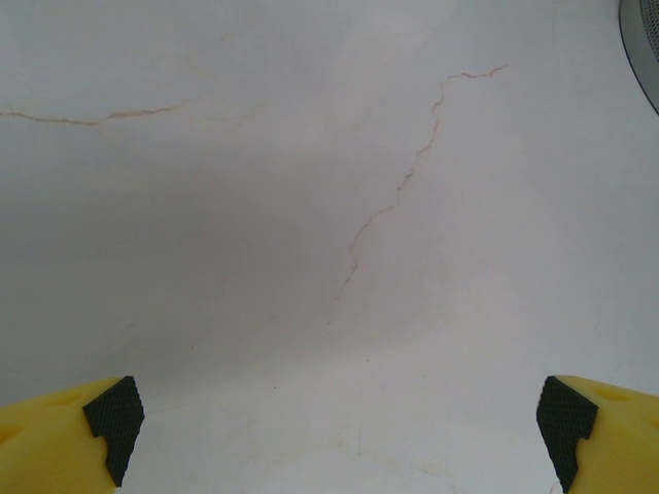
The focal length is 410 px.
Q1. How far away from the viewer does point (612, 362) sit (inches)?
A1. About 9.8 inches.

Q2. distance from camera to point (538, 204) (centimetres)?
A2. About 25.9 centimetres.

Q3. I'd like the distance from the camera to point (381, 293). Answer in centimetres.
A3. The depth is 19.5 centimetres.

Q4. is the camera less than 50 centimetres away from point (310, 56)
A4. yes

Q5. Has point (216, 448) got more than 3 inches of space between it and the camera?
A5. yes

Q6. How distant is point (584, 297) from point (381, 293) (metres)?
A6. Looks like 0.150 metres.

